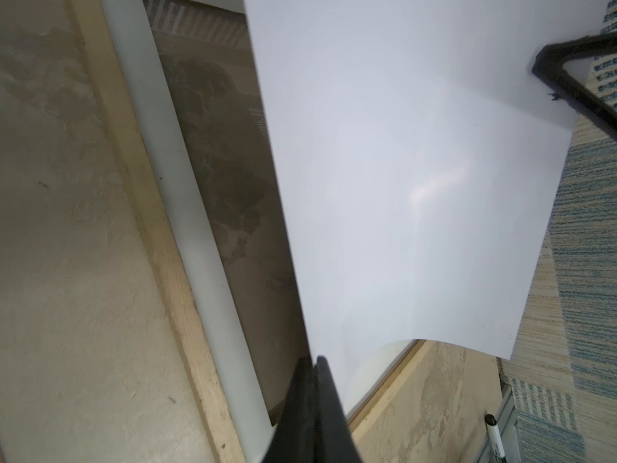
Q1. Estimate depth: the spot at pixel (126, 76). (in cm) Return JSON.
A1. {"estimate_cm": 16.9}

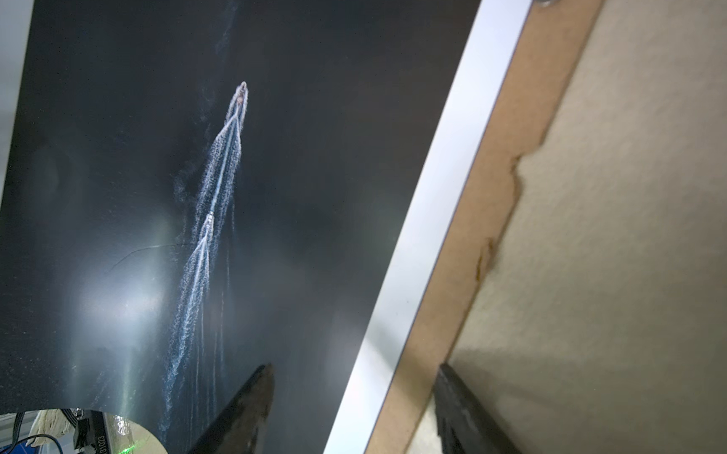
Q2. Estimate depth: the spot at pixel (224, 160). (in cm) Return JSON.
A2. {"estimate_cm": 17.5}

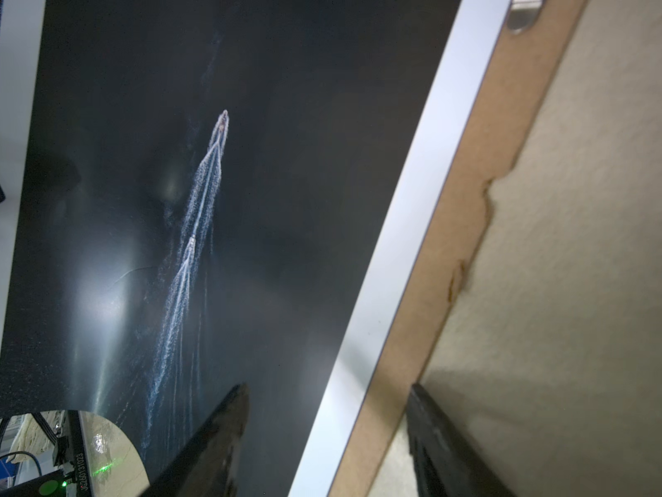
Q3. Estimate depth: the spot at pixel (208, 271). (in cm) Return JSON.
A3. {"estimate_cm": 17.4}

